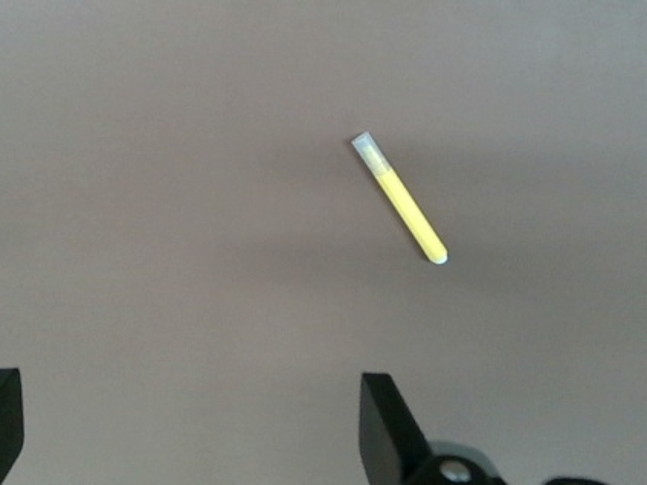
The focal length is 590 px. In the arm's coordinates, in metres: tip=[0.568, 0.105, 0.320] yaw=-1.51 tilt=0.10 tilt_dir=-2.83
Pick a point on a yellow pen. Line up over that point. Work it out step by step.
Yellow pen: at (399, 200)
Going straight down, the gripper lands at: (208, 162)
Error right in the picture ≈ 0.156 m
Error up in the picture ≈ -0.034 m
Picture right, in the arm's axes = (cos(yaw), sin(yaw)) = (cos(-1.51), sin(-1.51)) = (0.061, -0.998)
Picture up, in the arm's axes = (-sin(yaw), cos(yaw)) = (0.998, 0.061)
Move = error right × picture right + error up × picture up = 0.156 × (0.061, -0.998) + (-0.034) × (0.998, 0.061) = (-0.024, -0.158) m
New position = tip + move = (0.568, 0.105) + (-0.024, -0.158) = (0.544, -0.053) m
Distance to move = √((-0.024)² + (-0.158)²) = 0.160 m
Lined up before the move (within 0.02 m)? 0.160 ≥ 0.02, so no
